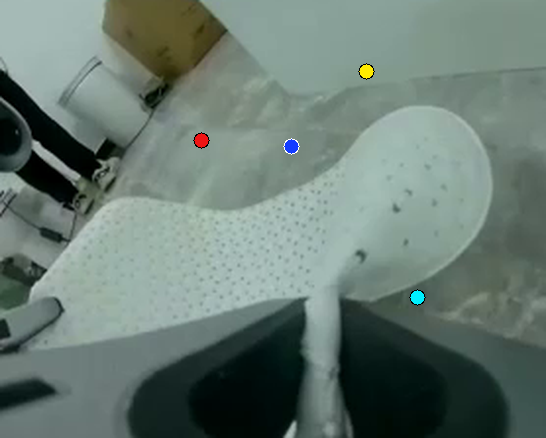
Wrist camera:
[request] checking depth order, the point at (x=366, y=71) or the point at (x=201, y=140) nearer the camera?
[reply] The point at (x=366, y=71)
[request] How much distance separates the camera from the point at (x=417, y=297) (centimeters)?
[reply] 22.6 cm
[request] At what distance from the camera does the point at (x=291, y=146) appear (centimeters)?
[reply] 46.2 cm
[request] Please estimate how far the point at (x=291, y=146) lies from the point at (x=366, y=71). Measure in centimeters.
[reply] 16.6 cm
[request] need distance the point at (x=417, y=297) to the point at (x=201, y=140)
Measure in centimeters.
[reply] 69.6 cm
